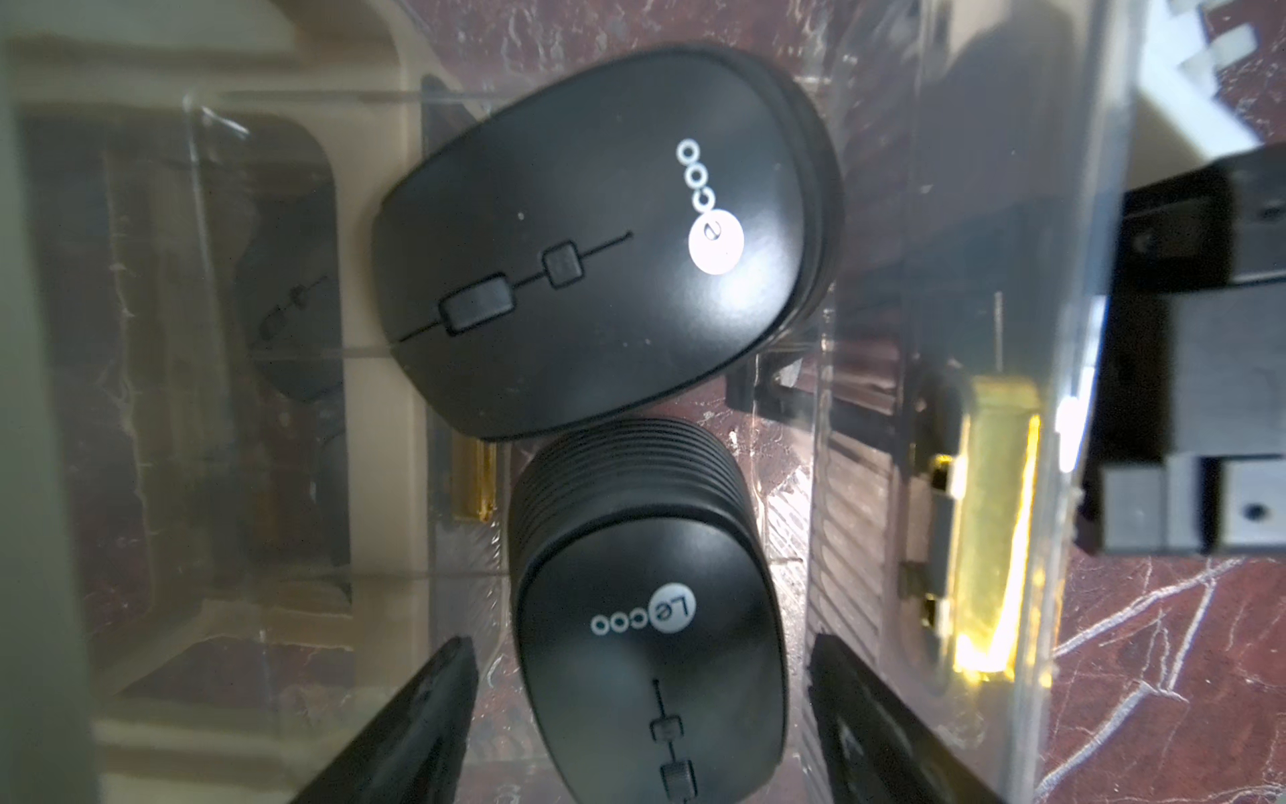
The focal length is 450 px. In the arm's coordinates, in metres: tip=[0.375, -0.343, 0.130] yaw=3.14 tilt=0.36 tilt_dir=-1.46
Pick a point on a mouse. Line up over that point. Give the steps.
Mouse: at (645, 612)
Where the gripper would land: (641, 654)
Gap right in the picture ≈ 0.000 m
Gap up in the picture ≈ 0.009 m
Picture right, in the arm's axes = (cos(yaw), sin(yaw)) = (cos(3.14), sin(3.14)) = (-1.000, 0.002)
Picture up, in the arm's axes = (-sin(yaw), cos(yaw)) = (-0.002, -1.000)
Move = gap right · picture right + gap up · picture up = 0.000 · (-1.000, 0.002) + 0.009 · (-0.002, -1.000) = (0.000, -0.009) m
Goal = tip + move = (0.375, -0.343) + (0.000, -0.009) = (0.375, -0.352) m
Distance to move = √(0.000² + (-0.009)²) = 0.009 m
Lined up before the move (within 0.02 m)? 0.009 < 0.02, so yes
